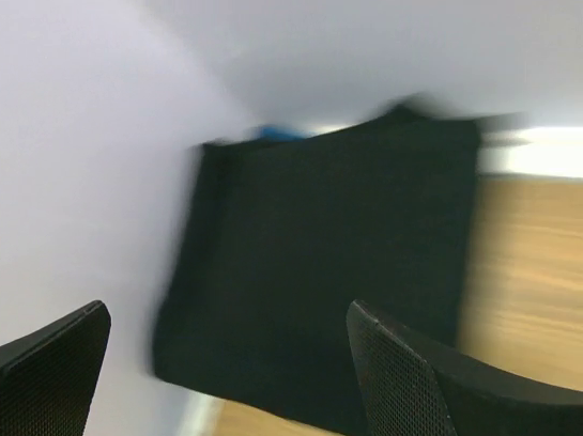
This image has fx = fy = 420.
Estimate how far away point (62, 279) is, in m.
0.30
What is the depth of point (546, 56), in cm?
21.4
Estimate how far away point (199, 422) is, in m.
0.37
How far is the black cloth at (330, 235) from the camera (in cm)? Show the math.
True size ≈ 21.9 cm
Opposite edges: (282, 416), (361, 125)
Size in pixels = √((361 − 282)² + (416 − 125)²) = 302 px
Depth = focal length × true size / size in pixels = 420 × 21.9 / 302 = 30.5 cm
